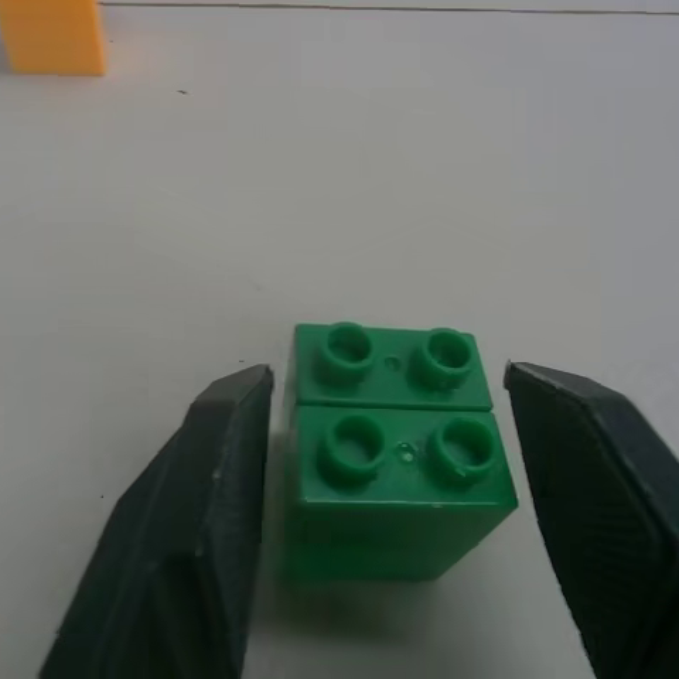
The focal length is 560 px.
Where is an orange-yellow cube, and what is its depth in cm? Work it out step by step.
Location: (51, 36)
Endpoints: (3, 37), (102, 37)
Apparent size = 102 - 3 = 99 px
Real size ~ 3.2 cm
Depth = focal length * real size / apparent size = 560 * 3.2 / 99 = 18.1 cm
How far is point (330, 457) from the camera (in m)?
0.075
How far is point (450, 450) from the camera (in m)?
0.086
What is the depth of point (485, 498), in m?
0.078
